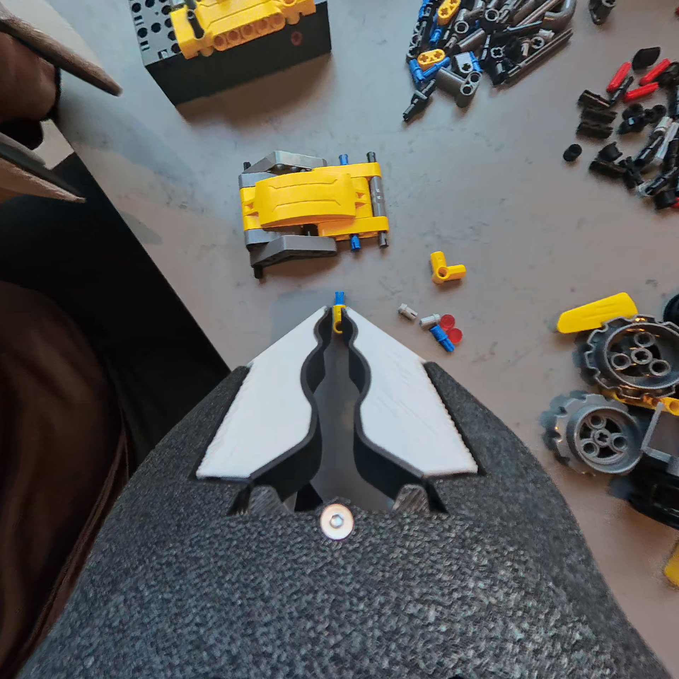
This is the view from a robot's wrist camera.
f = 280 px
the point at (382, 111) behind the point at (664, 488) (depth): 4.6 cm.
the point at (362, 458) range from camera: 7.4 cm.
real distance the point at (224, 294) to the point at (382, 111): 14.4 cm.
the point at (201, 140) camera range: 17.6 cm.
